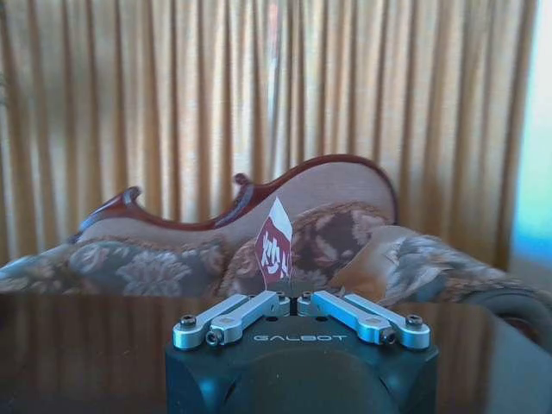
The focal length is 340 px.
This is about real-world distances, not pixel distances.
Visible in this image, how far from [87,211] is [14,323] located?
80.78 inches

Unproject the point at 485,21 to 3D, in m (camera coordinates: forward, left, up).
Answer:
(2.158, -1.370, 1.205)

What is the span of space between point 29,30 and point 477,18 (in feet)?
9.366

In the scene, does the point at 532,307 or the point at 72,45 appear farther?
the point at 72,45

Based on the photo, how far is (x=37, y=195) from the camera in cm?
225.3

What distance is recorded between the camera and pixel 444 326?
49.7 cm

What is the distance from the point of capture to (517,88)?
216.3 centimetres

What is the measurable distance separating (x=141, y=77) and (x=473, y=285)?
215.9cm

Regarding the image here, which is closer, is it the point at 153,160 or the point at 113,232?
the point at 113,232

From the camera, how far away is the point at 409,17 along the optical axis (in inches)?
84.52

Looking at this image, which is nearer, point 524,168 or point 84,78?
point 524,168

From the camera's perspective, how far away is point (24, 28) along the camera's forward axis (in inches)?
83.45

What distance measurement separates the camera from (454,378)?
1.230ft

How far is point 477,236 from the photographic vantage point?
7.594 feet

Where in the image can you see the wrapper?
[276, 250]

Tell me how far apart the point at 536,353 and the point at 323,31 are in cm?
218.1

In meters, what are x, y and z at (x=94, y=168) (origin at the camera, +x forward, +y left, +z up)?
(2.265, 1.200, 0.272)

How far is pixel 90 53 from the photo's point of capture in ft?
7.045
